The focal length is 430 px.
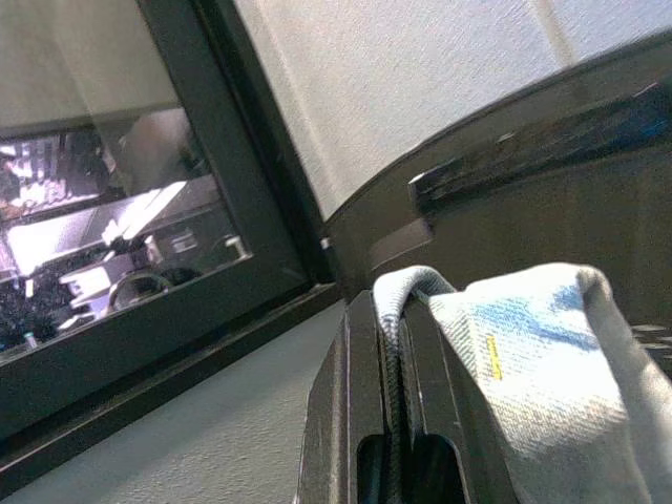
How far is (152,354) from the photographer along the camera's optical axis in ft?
1.710

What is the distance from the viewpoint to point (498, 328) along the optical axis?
9.4cm

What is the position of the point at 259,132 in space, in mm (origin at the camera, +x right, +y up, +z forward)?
(-116, 173, 643)

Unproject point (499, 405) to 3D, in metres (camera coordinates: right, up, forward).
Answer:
(0.033, -0.032, 0.087)

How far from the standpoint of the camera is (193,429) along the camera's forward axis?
18.69 inches

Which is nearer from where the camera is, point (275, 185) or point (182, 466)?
point (182, 466)

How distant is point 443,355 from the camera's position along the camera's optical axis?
0.265 ft

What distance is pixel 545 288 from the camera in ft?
0.317

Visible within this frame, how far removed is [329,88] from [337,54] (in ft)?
0.158

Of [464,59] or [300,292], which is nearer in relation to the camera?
[464,59]

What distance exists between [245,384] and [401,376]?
467 mm

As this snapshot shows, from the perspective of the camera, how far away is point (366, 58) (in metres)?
0.545

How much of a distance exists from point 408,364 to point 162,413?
0.488m

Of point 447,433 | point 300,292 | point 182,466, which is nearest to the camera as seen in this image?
point 447,433

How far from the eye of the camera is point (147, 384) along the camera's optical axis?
0.494 metres

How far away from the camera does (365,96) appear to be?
0.568m

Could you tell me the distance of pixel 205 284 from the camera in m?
0.574

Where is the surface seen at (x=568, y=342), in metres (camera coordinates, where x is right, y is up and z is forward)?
(0.048, -0.020, 0.087)

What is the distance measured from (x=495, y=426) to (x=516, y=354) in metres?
0.024

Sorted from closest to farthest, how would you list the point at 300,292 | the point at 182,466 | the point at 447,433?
1. the point at 447,433
2. the point at 182,466
3. the point at 300,292

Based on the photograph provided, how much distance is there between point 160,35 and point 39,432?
516 millimetres

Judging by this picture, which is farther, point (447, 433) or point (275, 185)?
point (275, 185)

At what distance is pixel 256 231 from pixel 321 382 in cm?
57.3
